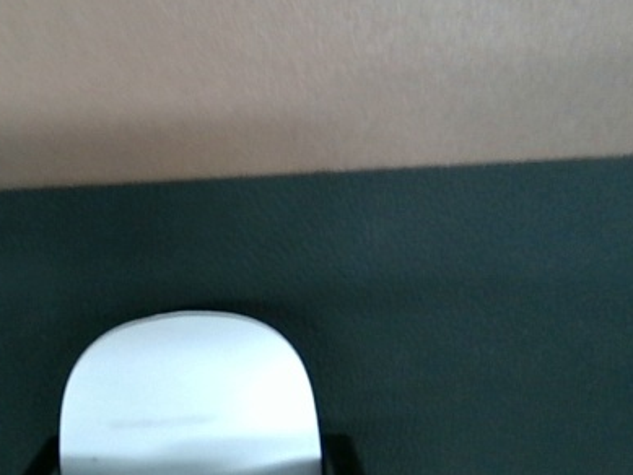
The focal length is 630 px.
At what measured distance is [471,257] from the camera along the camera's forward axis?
0.520 ft

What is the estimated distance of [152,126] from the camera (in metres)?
0.137

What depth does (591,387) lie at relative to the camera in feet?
0.573

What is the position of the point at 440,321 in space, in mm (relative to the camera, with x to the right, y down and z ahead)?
(30, 21, 162)

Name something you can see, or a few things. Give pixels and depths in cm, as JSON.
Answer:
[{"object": "mouse", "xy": [189, 453], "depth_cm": 13.8}]

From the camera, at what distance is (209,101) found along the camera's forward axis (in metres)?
0.137

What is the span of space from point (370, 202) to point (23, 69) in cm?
8.3

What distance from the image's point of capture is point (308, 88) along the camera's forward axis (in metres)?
0.140

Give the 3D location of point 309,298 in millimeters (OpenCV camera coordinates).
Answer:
(-2, 15, 154)

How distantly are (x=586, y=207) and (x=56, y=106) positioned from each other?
4.99 inches

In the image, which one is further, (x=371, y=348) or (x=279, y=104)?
(x=371, y=348)

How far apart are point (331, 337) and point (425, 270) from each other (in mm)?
28

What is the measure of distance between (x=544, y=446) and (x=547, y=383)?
19mm

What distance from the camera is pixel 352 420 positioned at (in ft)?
0.543

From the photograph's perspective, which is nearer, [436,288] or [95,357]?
[95,357]

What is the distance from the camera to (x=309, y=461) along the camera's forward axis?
0.144 metres

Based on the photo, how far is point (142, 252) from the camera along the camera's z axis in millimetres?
144
